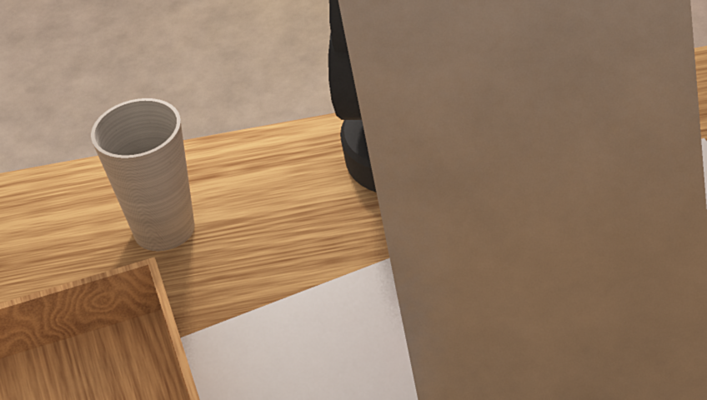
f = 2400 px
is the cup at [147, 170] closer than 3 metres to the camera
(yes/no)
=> Yes.
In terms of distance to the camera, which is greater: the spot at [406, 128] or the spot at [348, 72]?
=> The spot at [348, 72].
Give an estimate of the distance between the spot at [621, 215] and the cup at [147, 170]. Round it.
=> Approximately 0.5 metres.
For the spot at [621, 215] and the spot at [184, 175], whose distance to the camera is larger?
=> The spot at [184, 175].
